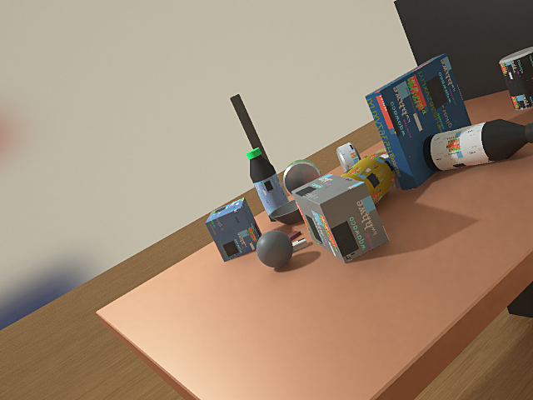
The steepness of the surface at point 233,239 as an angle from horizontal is 90 degrees.
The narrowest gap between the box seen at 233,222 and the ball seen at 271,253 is 0.117m.
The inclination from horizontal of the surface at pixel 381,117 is 90 degrees.
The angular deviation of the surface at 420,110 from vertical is 0 degrees.
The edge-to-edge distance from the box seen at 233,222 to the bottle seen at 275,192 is 0.061m.
